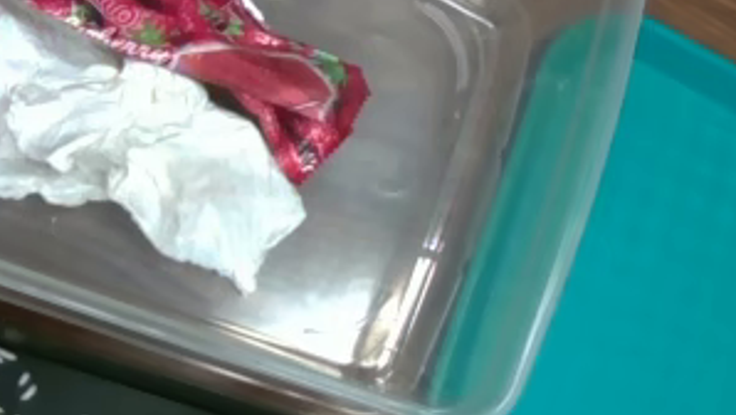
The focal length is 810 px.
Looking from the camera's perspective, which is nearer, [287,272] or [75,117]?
[75,117]

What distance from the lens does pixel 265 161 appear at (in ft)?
0.978

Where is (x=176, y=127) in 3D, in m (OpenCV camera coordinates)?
(-0.064, -0.027, 0.284)

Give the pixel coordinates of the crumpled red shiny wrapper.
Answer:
(164,11)

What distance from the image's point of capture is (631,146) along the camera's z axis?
361mm

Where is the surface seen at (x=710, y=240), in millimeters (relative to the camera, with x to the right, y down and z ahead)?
(162, 16, 365)

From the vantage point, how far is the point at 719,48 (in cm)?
38.8

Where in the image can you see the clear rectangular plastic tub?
[544,174]

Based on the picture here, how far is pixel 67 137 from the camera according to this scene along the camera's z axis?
0.871 ft

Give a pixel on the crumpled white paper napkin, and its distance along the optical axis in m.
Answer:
(124, 161), 0.276 m

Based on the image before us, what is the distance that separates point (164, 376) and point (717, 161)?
267 millimetres

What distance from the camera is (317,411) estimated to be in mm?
311

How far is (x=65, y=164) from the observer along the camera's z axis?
0.882 feet

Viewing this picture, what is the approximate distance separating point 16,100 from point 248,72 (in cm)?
7.2

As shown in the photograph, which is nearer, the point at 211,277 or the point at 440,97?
the point at 211,277

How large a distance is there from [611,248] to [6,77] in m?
0.244

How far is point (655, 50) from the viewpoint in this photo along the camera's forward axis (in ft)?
1.192

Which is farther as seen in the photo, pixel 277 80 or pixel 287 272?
pixel 287 272

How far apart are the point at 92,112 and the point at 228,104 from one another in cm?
4.7

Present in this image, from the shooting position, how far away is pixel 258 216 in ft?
0.972
